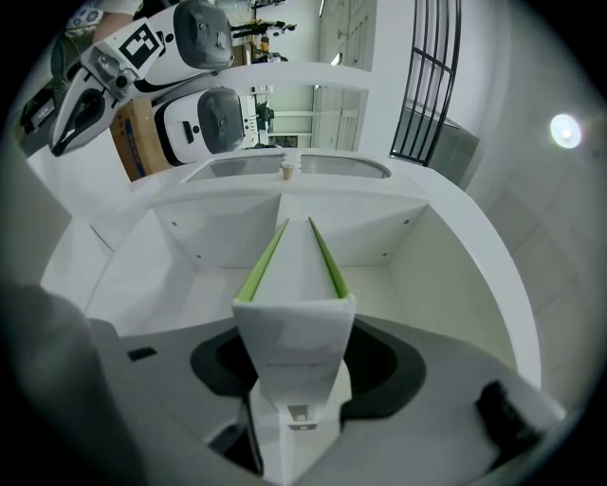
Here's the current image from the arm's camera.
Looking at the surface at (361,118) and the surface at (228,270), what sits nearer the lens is the surface at (228,270).
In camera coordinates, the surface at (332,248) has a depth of 0.35 m.
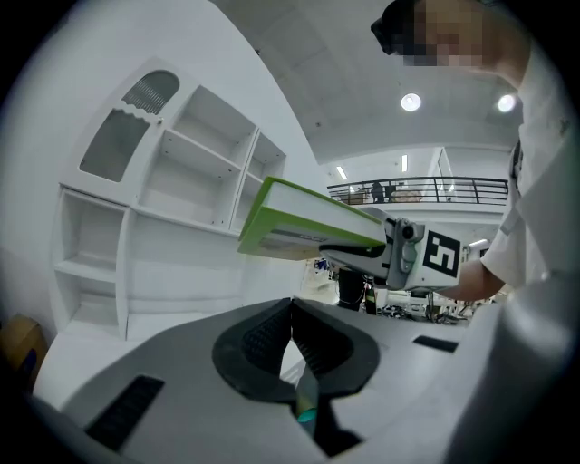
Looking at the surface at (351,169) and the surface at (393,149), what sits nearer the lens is the surface at (393,149).
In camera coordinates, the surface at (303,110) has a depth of 3.65 m.
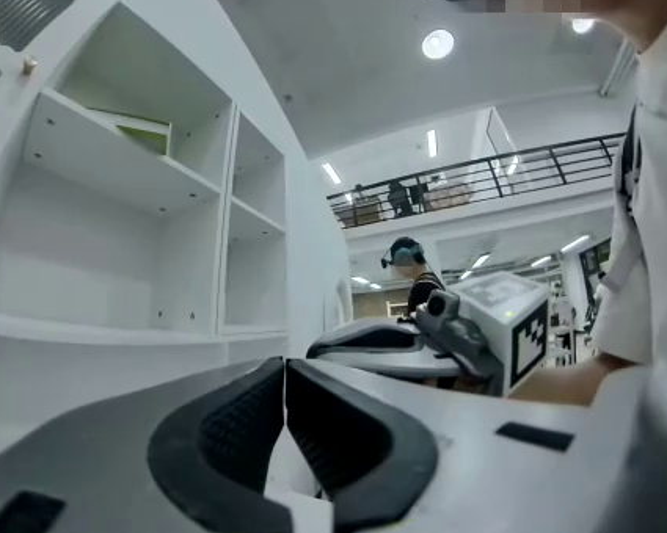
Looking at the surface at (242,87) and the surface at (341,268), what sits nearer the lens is the surface at (242,87).
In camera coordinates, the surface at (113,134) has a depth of 0.24 m.
